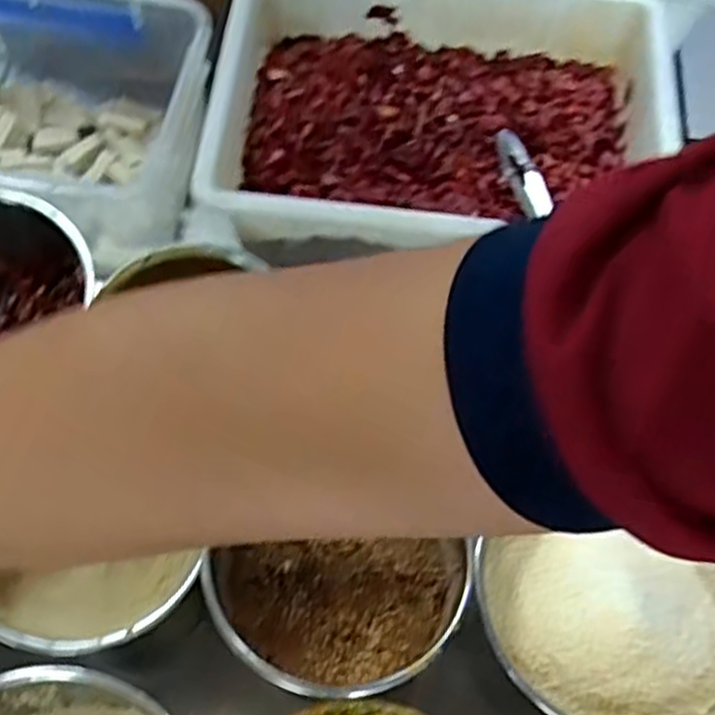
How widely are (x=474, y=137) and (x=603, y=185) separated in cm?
51.0

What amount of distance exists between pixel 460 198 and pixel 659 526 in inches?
19.83

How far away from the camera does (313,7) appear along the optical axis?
2.293 ft

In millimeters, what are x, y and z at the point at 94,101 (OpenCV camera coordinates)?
(-248, -234, 762)

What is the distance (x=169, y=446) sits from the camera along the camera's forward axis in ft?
0.740

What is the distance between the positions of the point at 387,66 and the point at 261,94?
0.363ft

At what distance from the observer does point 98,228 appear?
0.651 m

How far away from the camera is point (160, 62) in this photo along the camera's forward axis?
0.691 meters

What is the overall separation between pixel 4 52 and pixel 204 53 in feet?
0.755

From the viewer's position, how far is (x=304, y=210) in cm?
56.5

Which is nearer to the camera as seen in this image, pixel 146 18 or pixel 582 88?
pixel 146 18

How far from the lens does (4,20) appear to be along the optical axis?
0.677 metres

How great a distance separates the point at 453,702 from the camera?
560 mm

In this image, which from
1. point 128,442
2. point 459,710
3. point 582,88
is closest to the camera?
point 128,442

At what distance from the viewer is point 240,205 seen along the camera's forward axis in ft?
1.877

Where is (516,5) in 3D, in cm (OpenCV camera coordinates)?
(12.8, -27.9, 68.3)

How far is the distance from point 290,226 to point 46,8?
0.917 ft

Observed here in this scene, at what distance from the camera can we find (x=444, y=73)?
707mm

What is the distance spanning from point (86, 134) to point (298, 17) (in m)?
0.207

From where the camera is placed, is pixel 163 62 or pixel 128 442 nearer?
pixel 128 442

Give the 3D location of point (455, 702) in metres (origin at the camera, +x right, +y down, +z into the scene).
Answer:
(0.075, 0.265, 0.560)

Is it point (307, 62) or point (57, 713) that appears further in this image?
point (307, 62)

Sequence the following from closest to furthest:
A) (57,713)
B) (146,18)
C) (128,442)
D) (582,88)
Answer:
(128,442) → (57,713) → (146,18) → (582,88)
